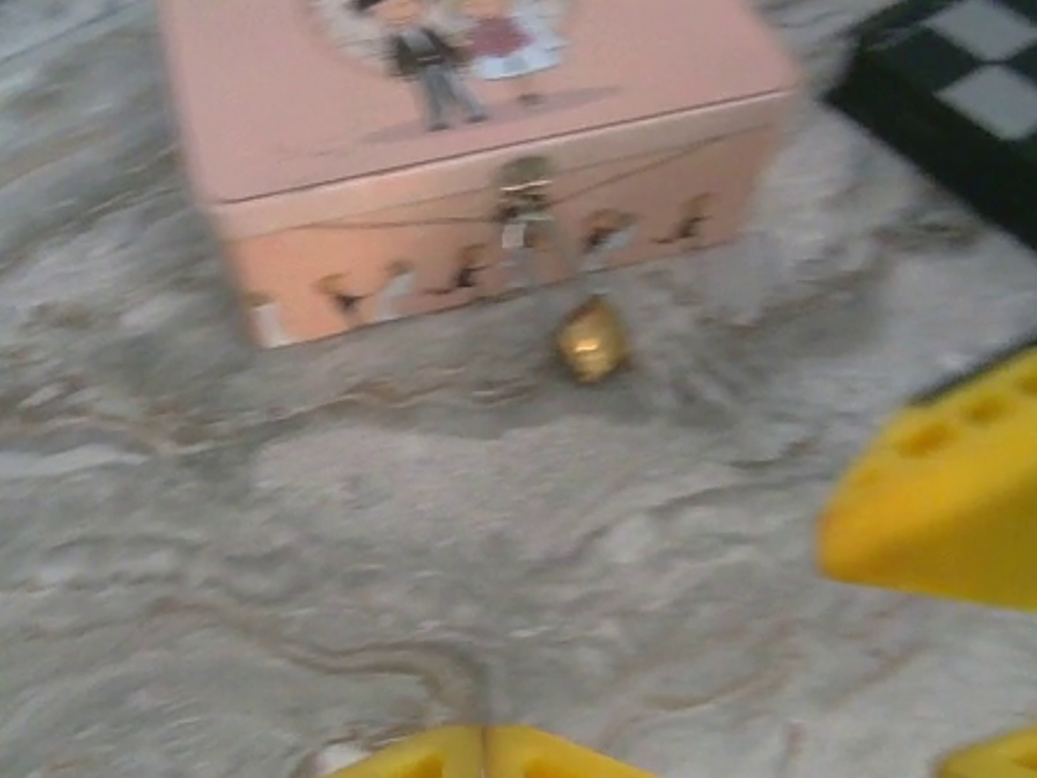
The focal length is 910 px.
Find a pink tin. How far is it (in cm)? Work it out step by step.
Position in the image: (364, 63)
Edges: (184, 151), (784, 49)
Span in pixels = √((784 - 184)² + (151 - 49)²) = 609 px
True span ≈ 24.0 cm
Distance from the camera = focal length × true span / span in pixels = 910 × 24.0 / 609 = 35.9 cm
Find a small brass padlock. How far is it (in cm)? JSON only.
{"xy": [589, 332], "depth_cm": 37.3}
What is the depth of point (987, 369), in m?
0.184
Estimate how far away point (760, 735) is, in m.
0.307
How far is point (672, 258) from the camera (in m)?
0.420
